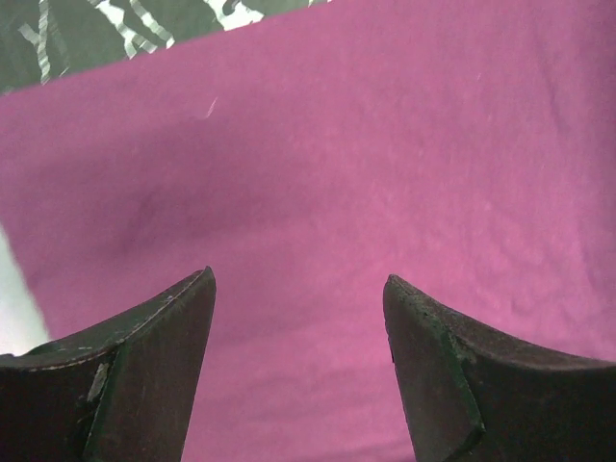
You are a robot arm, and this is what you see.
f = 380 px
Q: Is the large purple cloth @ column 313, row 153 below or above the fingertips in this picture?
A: above
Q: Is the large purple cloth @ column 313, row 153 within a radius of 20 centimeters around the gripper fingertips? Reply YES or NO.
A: YES
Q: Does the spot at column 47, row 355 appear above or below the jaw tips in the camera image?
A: below
